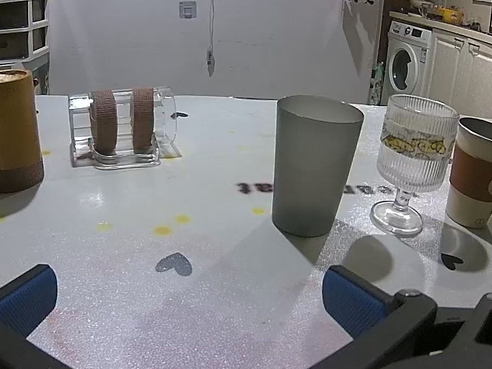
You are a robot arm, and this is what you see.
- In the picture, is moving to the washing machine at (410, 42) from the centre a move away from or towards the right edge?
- Towards
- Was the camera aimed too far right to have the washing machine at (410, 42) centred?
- No
